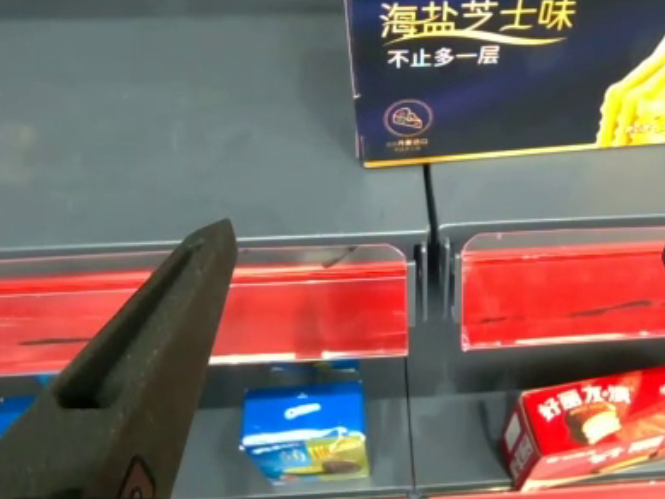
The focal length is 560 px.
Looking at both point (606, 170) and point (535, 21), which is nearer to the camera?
point (535, 21)

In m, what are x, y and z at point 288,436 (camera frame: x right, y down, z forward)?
(-0.033, 0.147, 0.440)

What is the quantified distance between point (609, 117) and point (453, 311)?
0.298ft

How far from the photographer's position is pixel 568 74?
0.17 metres

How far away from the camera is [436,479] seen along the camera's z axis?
1.649ft

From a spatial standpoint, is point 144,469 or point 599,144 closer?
point 144,469

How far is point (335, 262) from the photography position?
0.628ft

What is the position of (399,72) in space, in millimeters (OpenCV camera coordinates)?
(22, -56, 177)

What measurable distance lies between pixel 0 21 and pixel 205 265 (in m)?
0.26

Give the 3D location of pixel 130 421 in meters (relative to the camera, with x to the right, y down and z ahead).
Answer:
(-0.027, 0.024, 0.080)

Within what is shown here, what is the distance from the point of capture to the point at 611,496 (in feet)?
1.52

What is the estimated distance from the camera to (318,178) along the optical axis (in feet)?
0.70

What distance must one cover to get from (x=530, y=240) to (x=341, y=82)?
0.11 metres

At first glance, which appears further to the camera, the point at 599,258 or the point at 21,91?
the point at 21,91

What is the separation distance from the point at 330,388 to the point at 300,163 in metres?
0.28

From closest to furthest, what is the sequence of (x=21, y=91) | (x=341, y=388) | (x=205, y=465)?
(x=21, y=91)
(x=341, y=388)
(x=205, y=465)

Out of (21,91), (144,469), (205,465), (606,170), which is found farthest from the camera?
(205,465)

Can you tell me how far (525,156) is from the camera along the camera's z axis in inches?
8.04

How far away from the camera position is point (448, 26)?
0.537ft

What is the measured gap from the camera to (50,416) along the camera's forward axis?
0.08 meters

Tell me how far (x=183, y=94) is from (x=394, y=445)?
0.39 metres

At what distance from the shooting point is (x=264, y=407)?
1.490ft
